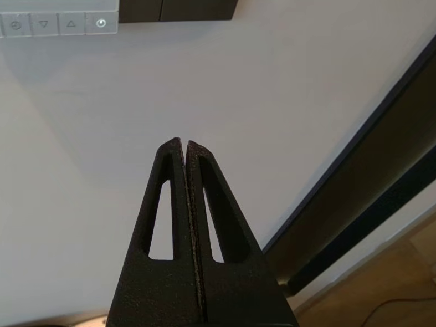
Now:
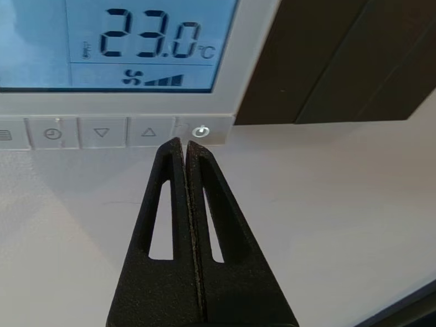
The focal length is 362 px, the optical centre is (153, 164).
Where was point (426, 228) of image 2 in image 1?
[289, 117]
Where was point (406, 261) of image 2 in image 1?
[288, 153]
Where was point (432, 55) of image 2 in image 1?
out of view
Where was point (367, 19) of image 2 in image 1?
out of view
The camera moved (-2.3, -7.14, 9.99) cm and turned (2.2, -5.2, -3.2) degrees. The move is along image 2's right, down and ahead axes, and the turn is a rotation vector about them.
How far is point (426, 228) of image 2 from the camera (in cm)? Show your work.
Same point in image 1: (289, 117)
Lens distortion: too large to triangulate
Estimated depth ≈ 25.9 cm
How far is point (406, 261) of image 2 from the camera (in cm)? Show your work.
Same point in image 1: (288, 153)
Lens distortion: too large to triangulate
Estimated depth ≈ 31.0 cm
